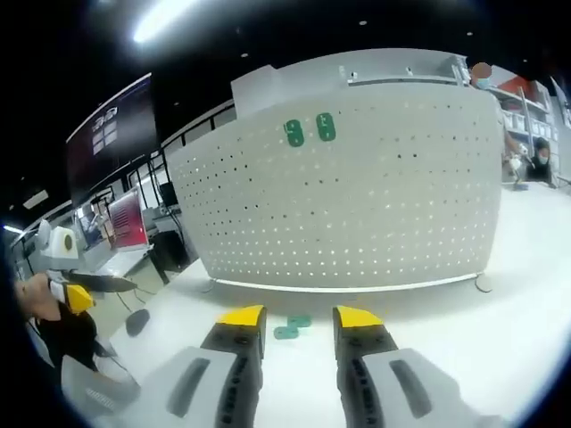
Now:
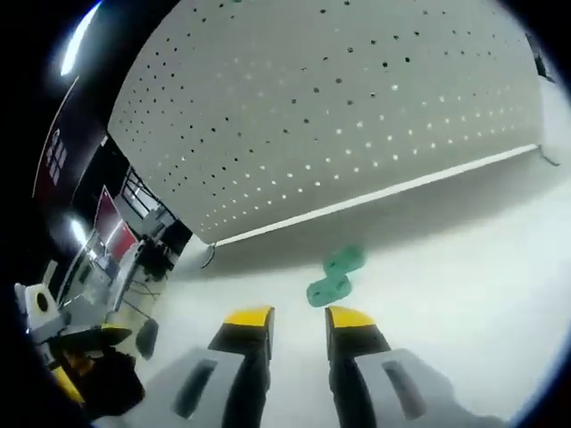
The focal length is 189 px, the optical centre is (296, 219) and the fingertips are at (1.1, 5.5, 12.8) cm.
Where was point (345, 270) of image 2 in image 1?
[298, 325]
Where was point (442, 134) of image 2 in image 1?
[411, 252]
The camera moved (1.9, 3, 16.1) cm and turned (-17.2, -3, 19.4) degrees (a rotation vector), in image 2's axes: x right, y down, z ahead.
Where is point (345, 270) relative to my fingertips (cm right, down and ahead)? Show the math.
In image 1: (298, 325)
Lens distortion: too large to triangulate
Depth ≈ 18.3 cm
Right of the camera ≈ 5.0 cm
Down from the camera ≈ 5.2 cm
From the fingertips = (right, down, depth) − fingertips = (5.0, 5.2, 18.3) − (1.1, 5.5, 12.8) = (3.9, -0.3, 5.5) cm
Between the fingers? no
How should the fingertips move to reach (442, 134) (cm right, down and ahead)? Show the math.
In image 1: (411, 252)
Lens distortion: too large to triangulate
Depth ≈ 15.1 cm
Right of the camera ≈ 16.7 cm
Down from the camera ≈ -9.7 cm
From the fingertips = (right, down, depth) − fingertips = (16.7, -9.7, 15.1) − (1.1, 5.5, 12.8) = (15.6, -15.2, 2.3) cm
Between the fingers? no
